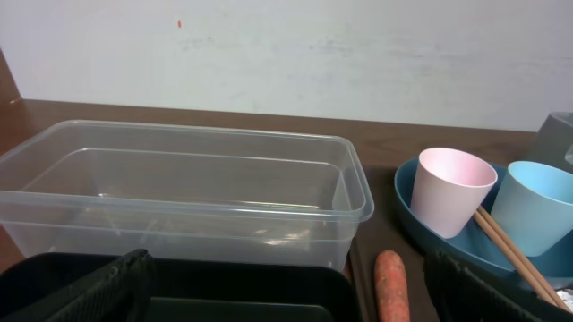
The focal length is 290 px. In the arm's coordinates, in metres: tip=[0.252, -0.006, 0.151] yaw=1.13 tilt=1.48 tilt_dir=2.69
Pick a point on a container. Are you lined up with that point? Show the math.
Container: at (179, 193)
Going straight down, the gripper lands: below the picture
Gap right in the picture ≈ -0.123 m
Gap up in the picture ≈ 0.223 m
Picture right, in the arm's axes = (cos(yaw), sin(yaw)) = (cos(1.13), sin(1.13)) = (0.427, 0.904)
Picture up, in the arm's axes = (-sin(yaw), cos(yaw)) = (-0.904, 0.427)
Move = gap right × picture right + gap up × picture up = -0.123 × (0.427, 0.904) + 0.223 × (-0.904, 0.427) = (-0.254, -0.016) m
Goal = tip + move = (0.252, -0.006) + (-0.254, -0.016) = (-0.002, -0.022) m
Length of the move = √((-0.254)² + (-0.016)²) = 0.255 m
Lined up (within 0.02 m)? 0.255 ≥ 0.02, so no
